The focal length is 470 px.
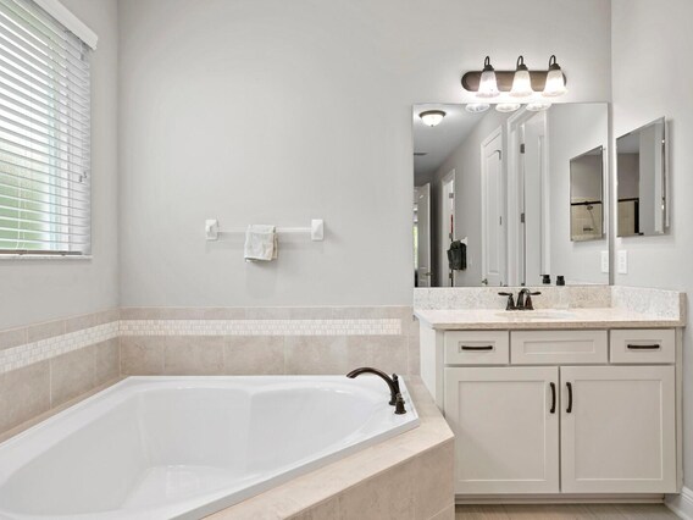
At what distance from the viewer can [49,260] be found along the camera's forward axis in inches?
82.0

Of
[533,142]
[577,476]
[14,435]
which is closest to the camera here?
[14,435]

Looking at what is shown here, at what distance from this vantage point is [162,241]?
2.66 meters

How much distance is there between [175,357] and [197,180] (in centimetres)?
99

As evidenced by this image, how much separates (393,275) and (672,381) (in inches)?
55.0

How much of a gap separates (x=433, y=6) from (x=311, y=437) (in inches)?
92.8

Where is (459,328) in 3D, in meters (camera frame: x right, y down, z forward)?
(0.51, 0.31, 2.11)

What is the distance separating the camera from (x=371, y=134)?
103 inches

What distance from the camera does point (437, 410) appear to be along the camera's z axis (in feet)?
6.61

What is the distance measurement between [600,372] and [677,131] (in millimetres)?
1136

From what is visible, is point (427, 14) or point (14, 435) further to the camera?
point (427, 14)

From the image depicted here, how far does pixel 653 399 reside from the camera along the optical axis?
2073 mm

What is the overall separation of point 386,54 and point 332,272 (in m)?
1.25

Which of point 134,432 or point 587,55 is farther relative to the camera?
point 587,55

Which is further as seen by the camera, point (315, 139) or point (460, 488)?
point (315, 139)

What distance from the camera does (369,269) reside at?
2.63m

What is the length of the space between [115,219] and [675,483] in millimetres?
3046

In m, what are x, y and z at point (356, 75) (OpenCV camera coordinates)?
(0.06, -1.02, 2.62)

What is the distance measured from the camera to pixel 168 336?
266 cm

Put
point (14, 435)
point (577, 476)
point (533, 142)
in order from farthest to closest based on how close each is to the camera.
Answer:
point (533, 142), point (577, 476), point (14, 435)

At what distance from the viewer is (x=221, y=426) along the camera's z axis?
2262 mm

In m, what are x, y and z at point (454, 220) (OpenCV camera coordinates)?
(0.60, -0.22, 2.62)

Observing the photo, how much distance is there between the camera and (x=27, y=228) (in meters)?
2.01
